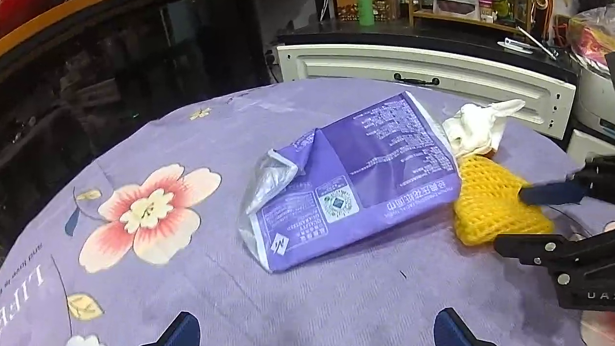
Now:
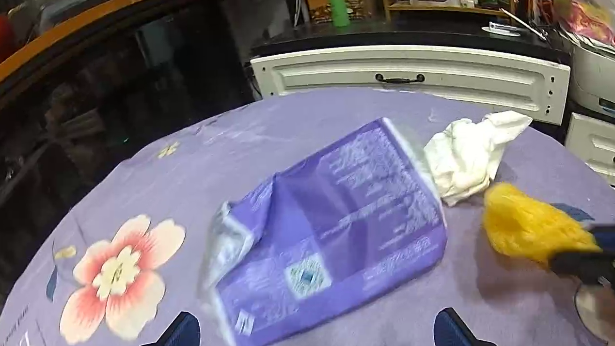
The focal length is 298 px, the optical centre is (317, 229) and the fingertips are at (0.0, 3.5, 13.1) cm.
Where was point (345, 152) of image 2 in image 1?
[374, 114]
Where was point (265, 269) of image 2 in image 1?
[301, 198]
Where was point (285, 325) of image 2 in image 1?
[317, 245]
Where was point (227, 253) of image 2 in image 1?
[272, 182]
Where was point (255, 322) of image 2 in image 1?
[289, 243]
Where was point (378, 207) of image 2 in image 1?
[400, 153]
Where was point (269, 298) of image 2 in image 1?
[303, 221]
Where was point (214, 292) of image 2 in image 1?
[254, 217]
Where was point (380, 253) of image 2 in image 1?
[401, 188]
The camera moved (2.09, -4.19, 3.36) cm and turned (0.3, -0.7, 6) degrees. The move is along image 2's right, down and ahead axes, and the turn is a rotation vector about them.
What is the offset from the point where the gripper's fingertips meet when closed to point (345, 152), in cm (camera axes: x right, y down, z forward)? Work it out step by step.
Same point in image 1: (374, 114)
Lens distortion: too large to triangulate
Depth ≈ 17.7 cm
Right of the camera = (x − centre x) × depth / focal length = (345 − 317) × 17.7 / 298 = 1.7 cm
Down from the camera = (y − centre y) × depth / focal length = (152 − 229) × 17.7 / 298 = -4.6 cm
From the fingertips = (right, down, depth) − fingertips = (1.7, -4.6, 17.7) − (0.0, 3.5, 13.1) = (1.7, -8.1, 4.6) cm
If I closed now, would that point be between the fingertips? no
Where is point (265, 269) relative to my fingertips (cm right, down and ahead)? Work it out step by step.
Same point in image 1: (301, 198)
Lens distortion: small
Corrected for the turn = (301, 198) rotated by (-0.3, 0.7, -6) degrees = (302, 201)
Parallax in y = 201 − 269 = -68 px
Pixels from centre = 201 − 229 = -28 px
Depth = (focal length × move down − pixels from centre × move ahead) / parallax = (298 × (-4.19) − (-28) × 3.36) / (-68) = (-1248.62 − (-94.08)) / (-68) = -1154.54 / (-68) = 17.0 cm
Right of the camera = (x − centre x) × depth / focal length = (265 − 317) × 17.0 / 298 = -3.0 cm
Down from the camera = (y − centre y) × depth / focal length = (269 − 229) × 17.0 / 298 = 2.3 cm
From the fingertips = (right, down, depth) − fingertips = (-3.0, 2.3, 17.0) − (0.0, 3.5, 13.1) = (-3.0, -1.2, 3.9) cm
If I closed now, would that point be between the fingertips? no
